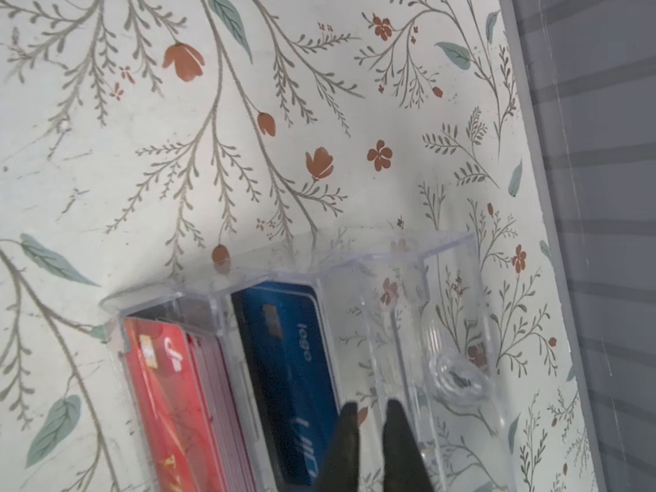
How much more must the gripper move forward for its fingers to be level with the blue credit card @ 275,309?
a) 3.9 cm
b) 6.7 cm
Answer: a
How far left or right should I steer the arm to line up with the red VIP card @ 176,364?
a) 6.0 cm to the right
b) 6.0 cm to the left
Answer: b
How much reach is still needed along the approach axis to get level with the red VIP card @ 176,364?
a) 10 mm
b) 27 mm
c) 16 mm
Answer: b
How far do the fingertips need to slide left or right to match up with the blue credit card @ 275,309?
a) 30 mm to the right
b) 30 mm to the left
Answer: b
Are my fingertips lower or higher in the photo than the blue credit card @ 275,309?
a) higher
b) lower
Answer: b
